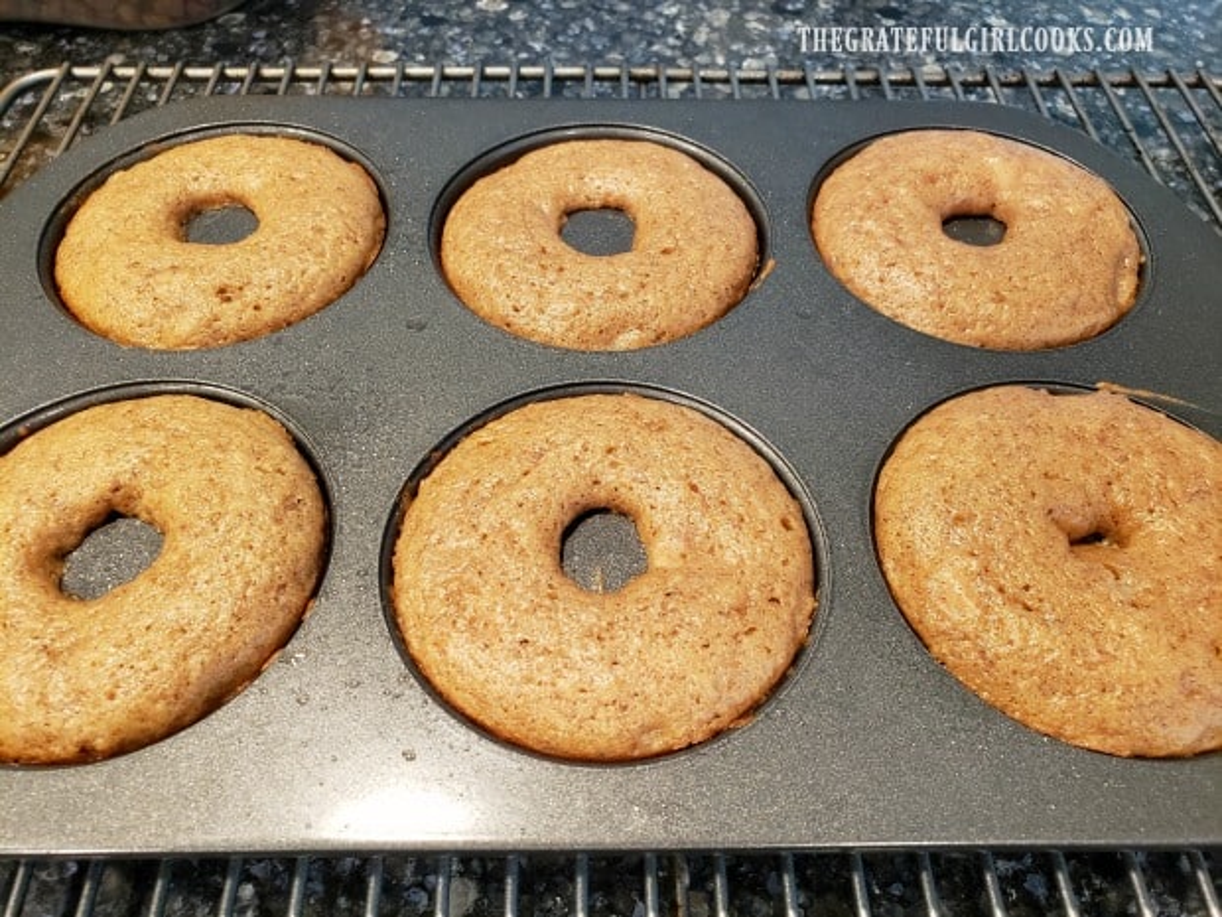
Does a 44 millimeters opening suffice to grasp the baked doughnut at [627, 632] across its width?
No
What's the depth of the baked doughnut at [627, 632] in this frame (mm)? Digits only.
249
